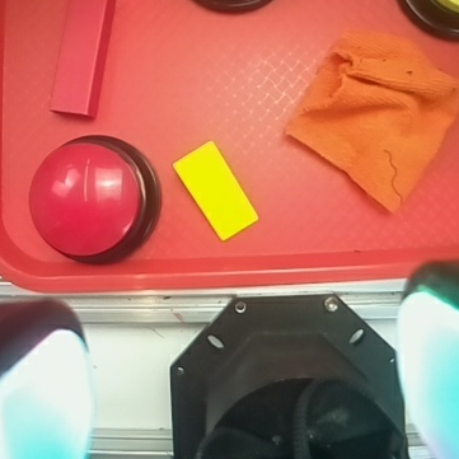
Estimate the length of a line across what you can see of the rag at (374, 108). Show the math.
Physical size ≈ 10.2 cm
Edge pixels: (320, 67), (436, 154)
Size in pixels = √((436 − 320)² + (154 − 67)²) = 145 px
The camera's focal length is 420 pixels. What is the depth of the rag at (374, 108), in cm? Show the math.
Depth = focal length × physical size / size in pixels = 420 × 10.2 / 145 = 29.5 cm
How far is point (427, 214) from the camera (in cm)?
30.8
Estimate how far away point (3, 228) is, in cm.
30.7
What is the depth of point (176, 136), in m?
0.309
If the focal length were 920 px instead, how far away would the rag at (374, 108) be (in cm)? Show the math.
Depth = focal length × physical size / size in pixels = 920 × 10.2 / 145 = 64.7 cm
